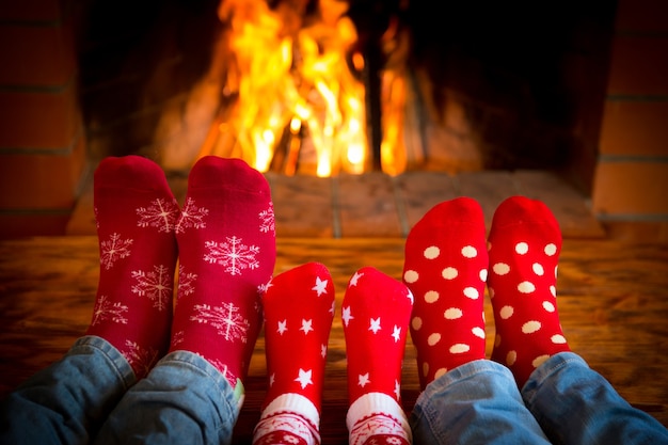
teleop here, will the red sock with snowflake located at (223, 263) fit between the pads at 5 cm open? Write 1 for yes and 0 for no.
0

